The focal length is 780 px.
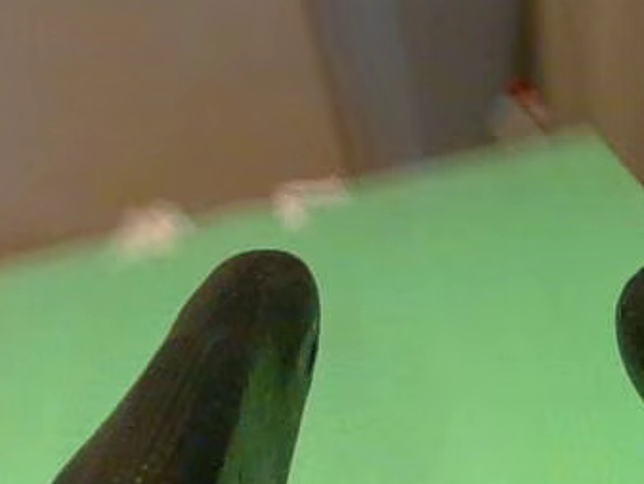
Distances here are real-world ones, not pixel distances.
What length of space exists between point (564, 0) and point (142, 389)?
83.1cm

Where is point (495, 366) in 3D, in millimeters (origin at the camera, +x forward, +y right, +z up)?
(386, 88, -63)

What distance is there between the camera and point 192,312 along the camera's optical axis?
0.09m

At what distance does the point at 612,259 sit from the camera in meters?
0.44

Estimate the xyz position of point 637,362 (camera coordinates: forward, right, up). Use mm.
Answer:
(94, 40, -15)

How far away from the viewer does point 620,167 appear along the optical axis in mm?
532

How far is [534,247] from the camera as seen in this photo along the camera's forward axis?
470mm

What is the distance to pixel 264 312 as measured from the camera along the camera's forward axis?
85mm

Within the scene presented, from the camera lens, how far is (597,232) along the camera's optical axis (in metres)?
0.47

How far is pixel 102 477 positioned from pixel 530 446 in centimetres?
30.1

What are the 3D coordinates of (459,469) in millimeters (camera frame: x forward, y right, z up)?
(335, 61, -100)

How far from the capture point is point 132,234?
0.61 metres

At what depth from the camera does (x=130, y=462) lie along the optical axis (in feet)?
0.21

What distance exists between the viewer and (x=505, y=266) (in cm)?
46.0
